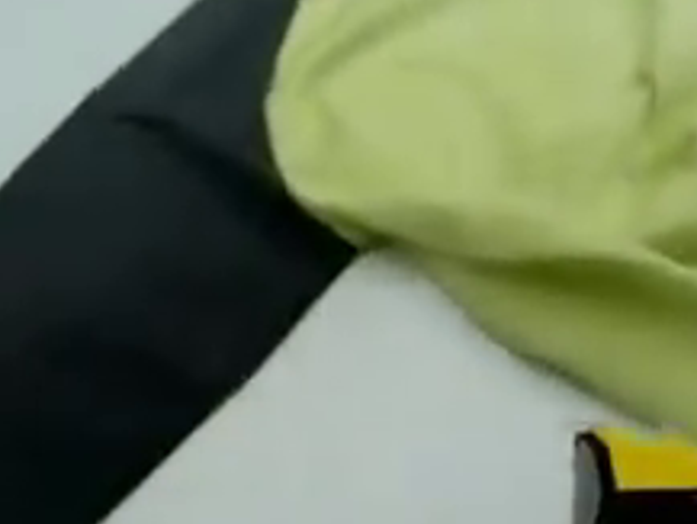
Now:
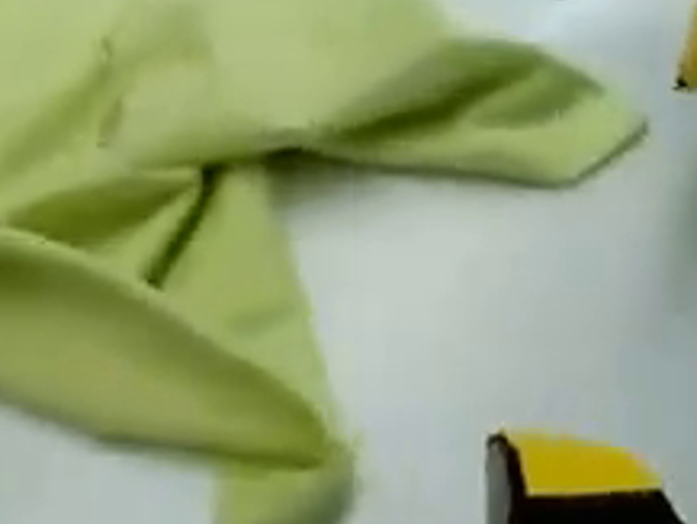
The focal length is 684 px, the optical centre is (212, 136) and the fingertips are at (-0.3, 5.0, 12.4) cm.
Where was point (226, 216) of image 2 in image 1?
out of view
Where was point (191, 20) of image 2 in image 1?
out of view
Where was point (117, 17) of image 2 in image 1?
[641, 50]
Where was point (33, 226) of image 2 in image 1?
[676, 258]
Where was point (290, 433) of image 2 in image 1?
out of view
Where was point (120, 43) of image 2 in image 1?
[659, 80]
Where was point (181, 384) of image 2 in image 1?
out of view
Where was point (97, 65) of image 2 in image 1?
[645, 99]
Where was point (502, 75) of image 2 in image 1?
out of view
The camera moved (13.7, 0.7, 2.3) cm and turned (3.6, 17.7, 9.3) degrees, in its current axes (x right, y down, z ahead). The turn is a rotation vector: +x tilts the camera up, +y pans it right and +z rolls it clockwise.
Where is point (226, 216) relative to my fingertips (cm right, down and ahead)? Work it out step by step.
Match in image 1: out of view, so can't triangulate
Depth ≈ 21.0 cm
Right of the camera = (x − centre x) × depth / focal length = (226 − 212) × 21.0 / 684 = 0.4 cm
Down from the camera = (y − centre y) × depth / focal length = (216 − 136) × 21.0 / 684 = 2.5 cm
From the fingertips = (right, down, depth) − fingertips = (0.4, 2.5, 21.0) − (-0.3, 5.0, 12.4) = (0.7, -2.5, 8.6) cm
Between the fingers? no
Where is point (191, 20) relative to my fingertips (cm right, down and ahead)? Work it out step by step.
Match in image 1: out of view, so can't triangulate
Depth ≈ 26.3 cm
Right of the camera = (x − centre x) × depth / focal length = (191 − 212) × 26.3 / 684 = -0.8 cm
Down from the camera = (y − centre y) × depth / focal length = (20 − 136) × 26.3 / 684 = -4.5 cm
From the fingertips = (right, down, depth) − fingertips = (-0.8, -4.5, 26.3) − (-0.3, 5.0, 12.4) = (-0.5, -9.5, 13.9) cm
Between the fingers? no
